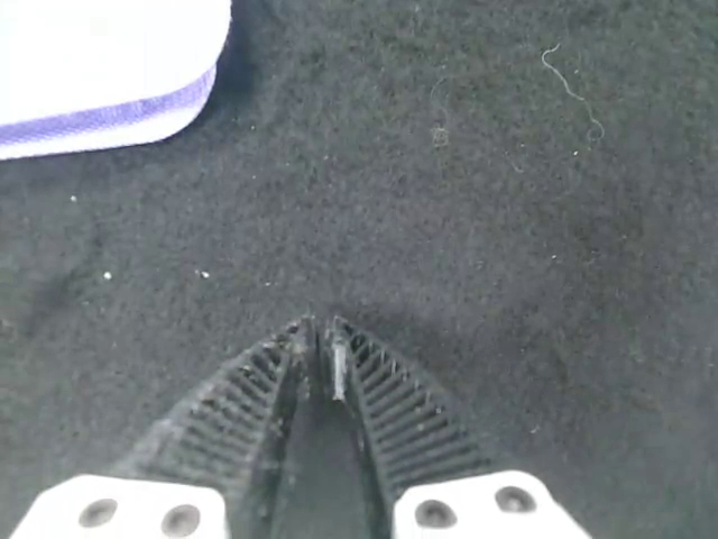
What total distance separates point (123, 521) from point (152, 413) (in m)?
0.082

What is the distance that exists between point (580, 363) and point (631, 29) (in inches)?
4.46

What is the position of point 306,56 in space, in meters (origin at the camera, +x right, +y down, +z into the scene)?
(-0.014, -0.065, 0.160)

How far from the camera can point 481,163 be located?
0.163 meters

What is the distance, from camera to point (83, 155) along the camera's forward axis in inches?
5.98

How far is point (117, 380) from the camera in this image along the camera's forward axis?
0.148 meters

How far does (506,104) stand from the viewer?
0.165 meters

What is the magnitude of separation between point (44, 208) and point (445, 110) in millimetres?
125

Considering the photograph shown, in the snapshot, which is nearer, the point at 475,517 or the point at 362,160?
the point at 475,517

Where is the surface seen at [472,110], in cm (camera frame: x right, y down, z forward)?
(3.9, -4.9, 16.4)

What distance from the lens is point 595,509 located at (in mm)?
159

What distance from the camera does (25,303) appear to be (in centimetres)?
14.7

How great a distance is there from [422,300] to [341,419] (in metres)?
0.044

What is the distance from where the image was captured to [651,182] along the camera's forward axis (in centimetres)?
16.9

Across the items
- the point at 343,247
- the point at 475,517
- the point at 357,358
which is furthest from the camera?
the point at 343,247

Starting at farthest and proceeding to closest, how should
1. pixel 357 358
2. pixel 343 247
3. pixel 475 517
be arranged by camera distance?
pixel 343 247 → pixel 357 358 → pixel 475 517

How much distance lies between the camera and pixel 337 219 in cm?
15.7

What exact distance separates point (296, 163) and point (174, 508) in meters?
0.107

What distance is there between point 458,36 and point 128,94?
103 millimetres

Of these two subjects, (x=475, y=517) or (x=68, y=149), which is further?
(x=68, y=149)

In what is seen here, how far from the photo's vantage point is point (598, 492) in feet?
0.524

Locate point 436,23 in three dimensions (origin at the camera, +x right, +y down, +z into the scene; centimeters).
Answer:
(2.7, -7.8, 16.5)

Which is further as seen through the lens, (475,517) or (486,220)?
(486,220)
